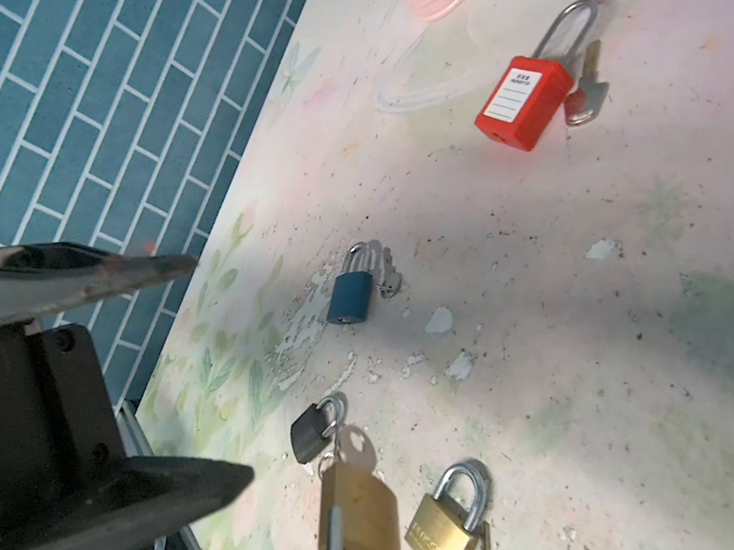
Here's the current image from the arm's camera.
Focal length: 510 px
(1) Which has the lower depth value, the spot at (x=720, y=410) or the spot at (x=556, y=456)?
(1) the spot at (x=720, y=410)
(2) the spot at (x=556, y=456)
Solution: (1)
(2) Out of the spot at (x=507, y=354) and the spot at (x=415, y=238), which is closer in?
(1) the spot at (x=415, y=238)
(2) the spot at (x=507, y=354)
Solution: (2)
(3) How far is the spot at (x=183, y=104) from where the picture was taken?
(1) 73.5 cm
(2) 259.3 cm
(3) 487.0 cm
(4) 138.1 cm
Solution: (1)
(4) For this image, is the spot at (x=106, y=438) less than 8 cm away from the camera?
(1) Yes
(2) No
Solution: (2)
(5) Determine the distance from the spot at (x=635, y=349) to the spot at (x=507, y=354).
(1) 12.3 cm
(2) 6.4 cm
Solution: (2)
